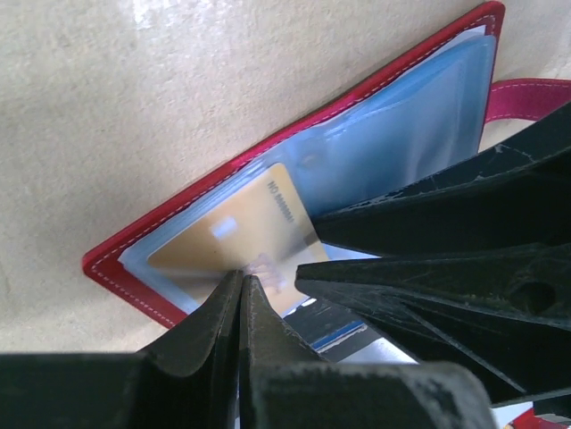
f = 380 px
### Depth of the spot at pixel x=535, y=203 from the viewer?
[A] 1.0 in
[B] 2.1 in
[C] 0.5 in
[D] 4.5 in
D

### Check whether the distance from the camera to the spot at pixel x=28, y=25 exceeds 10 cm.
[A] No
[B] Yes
A

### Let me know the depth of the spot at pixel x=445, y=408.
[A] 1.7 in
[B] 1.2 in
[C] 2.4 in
B

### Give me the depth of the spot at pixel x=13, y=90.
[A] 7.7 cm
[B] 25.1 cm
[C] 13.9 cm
A

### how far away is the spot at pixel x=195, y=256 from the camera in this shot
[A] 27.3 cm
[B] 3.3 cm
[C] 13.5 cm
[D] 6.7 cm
C

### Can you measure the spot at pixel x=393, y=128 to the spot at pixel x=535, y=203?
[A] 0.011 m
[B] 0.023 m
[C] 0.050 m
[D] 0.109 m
C

